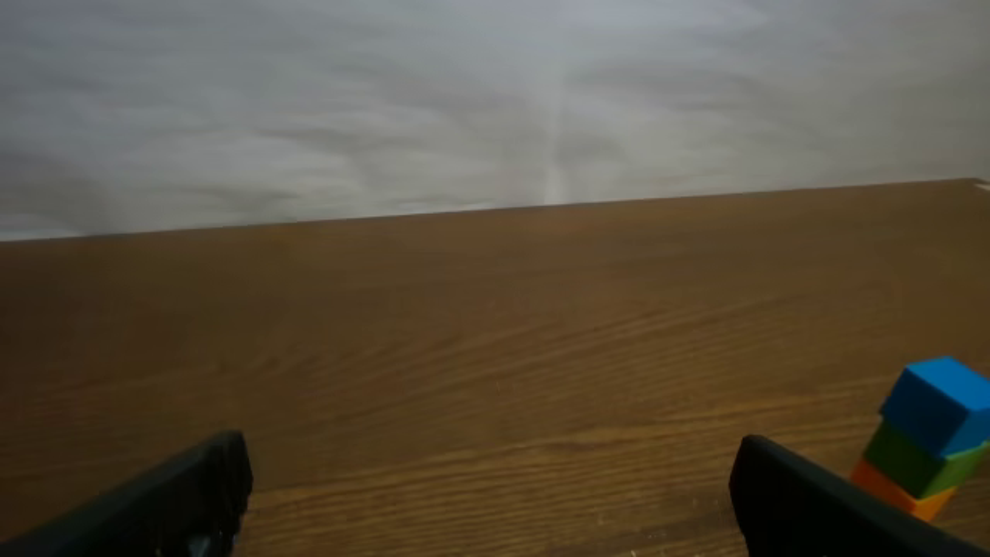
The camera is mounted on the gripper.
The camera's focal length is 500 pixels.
forward end effector travel left to the green cube - 9.4cm
the green cube left/right of gripper - right
